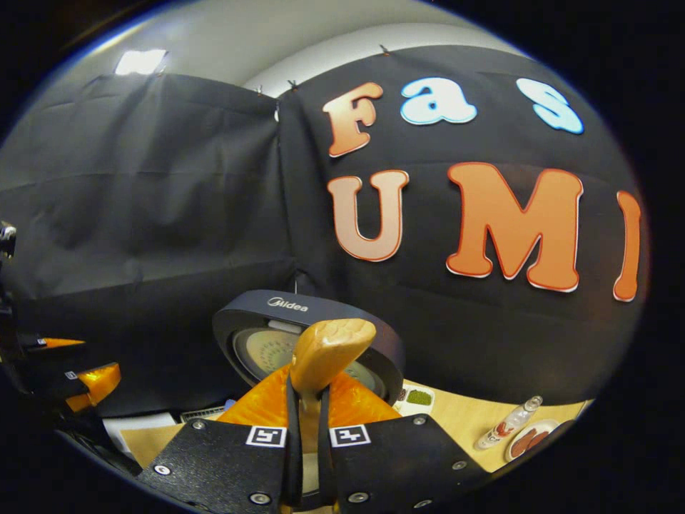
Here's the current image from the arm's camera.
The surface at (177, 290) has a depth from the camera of 623 mm.
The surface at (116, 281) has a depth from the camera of 441 mm.
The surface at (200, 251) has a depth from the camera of 712 mm.
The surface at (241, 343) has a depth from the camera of 288 mm.
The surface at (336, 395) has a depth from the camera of 97 mm.
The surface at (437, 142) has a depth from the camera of 536 mm.
